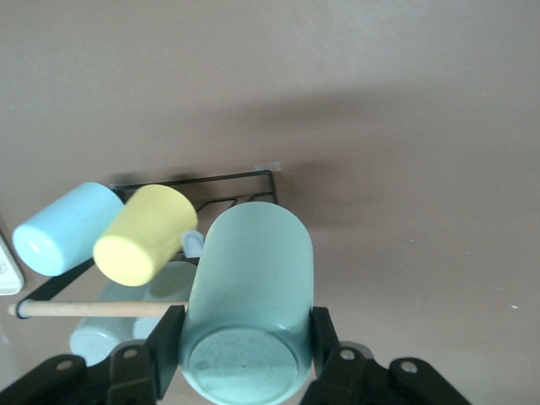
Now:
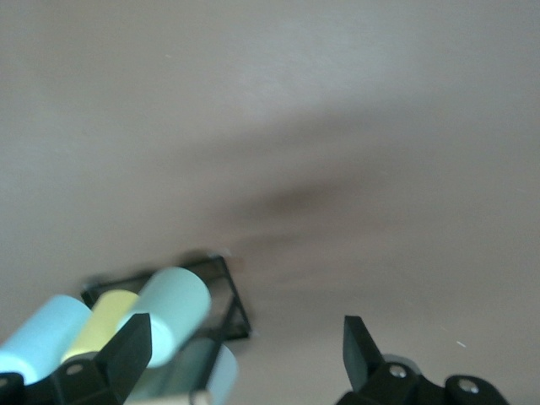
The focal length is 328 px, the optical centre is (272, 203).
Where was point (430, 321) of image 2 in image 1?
[487, 274]
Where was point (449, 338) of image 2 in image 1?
[501, 296]
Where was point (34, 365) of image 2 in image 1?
[64, 247]
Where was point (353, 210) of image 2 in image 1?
[433, 135]
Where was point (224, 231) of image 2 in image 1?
[278, 141]
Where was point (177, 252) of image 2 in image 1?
[220, 161]
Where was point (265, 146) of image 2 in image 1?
[347, 41]
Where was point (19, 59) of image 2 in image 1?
out of view
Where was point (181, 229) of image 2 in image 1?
[230, 132]
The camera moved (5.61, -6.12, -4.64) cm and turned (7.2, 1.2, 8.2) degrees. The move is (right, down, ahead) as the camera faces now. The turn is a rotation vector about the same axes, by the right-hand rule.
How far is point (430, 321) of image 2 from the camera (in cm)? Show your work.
Same point in image 1: (487, 274)
Lens distortion: small
Corrected for the turn = (487, 274) rotated by (-7.2, -1.2, -8.2) degrees = (494, 285)
Disparity in x = 494 − 430 = 64 px
Pixels from centre = 494 − 272 = 222 px
Depth = (focal length × move right − pixels from centre × move ahead) ÷ disparity = (328 × 5.61 − 222 × (-4.64)) ÷ 64 = (1840.08 − (-1030.08)) ÷ 64 = 2870.16 ÷ 64 = 44.8 cm
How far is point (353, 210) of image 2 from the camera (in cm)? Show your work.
Same point in image 1: (433, 135)
Lens distortion: small
Corrected for the turn = (433, 135) rotated by (-7.2, -1.2, -8.2) degrees = (413, 156)
Disparity in x = 413 − 353 = 60 px
Pixels from centre = 413 − 272 = 141 px
Depth = (focal length × move right − pixels from centre × move ahead) ÷ disparity = (328 × 5.61 − 141 × (-4.64)) ÷ 60 = (1840.08 − (-654.24)) ÷ 60 = 2494.32 ÷ 60 = 41.6 cm
